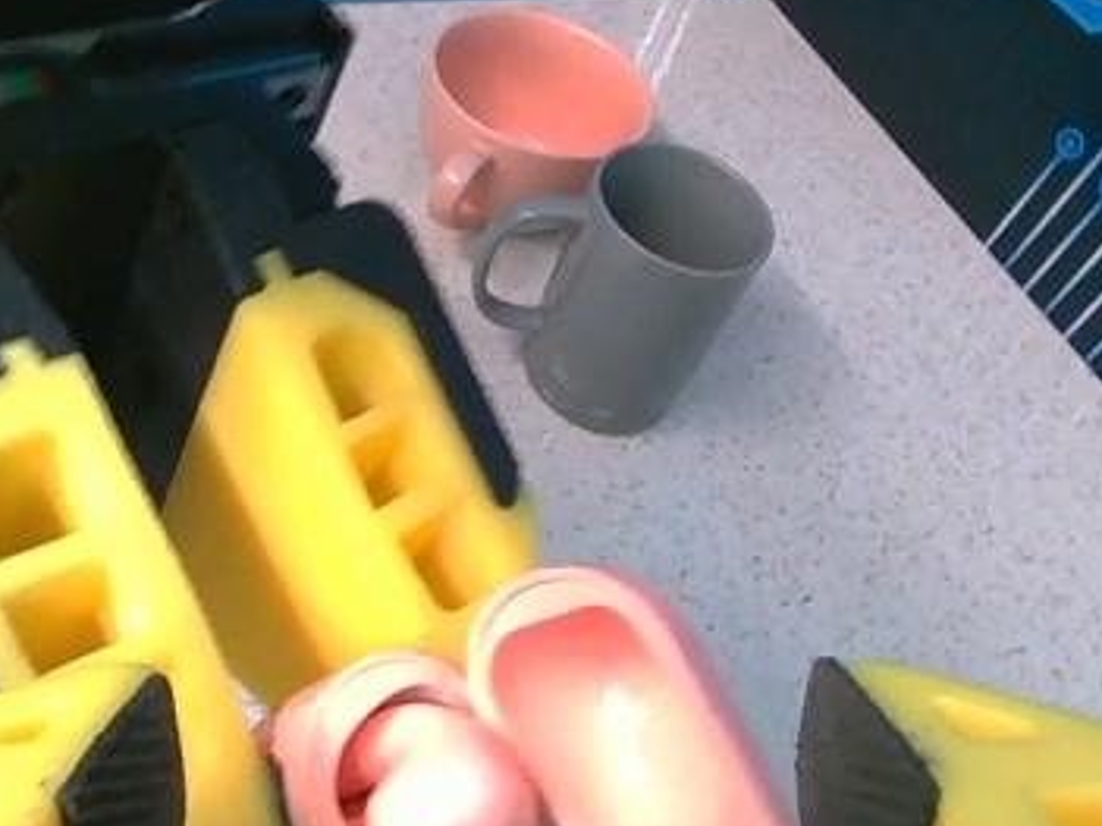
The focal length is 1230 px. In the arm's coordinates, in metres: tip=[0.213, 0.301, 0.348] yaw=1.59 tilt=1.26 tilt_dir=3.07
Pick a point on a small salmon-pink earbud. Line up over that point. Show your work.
Small salmon-pink earbud: at (444, 789)
Spot straight below the gripper: (432, 815)
Gap right in the image ≈ 0.001 m
Gap up in the image ≈ 0.002 m
Image right, in the arm's axes = (cos(yaw), sin(yaw)) = (cos(1.59), sin(1.59)) = (-0.019, 1.000)
Image up, in the arm's axes = (-sin(yaw), cos(yaw)) = (-1.000, -0.019)
Move = gap right × image right + gap up × image up = 0.001 × (-0.019, 1.000) + 0.002 × (-1.000, -0.019) = (-0.002, 0.001) m
New position = tip + move = (0.213, 0.301) + (-0.002, 0.001) = (0.211, 0.302) m
Length of the move = √((-0.002)² + 0.001²) = 0.002 m
Lined up already (within 0.02 m)? 0.002 < 0.02, so yes
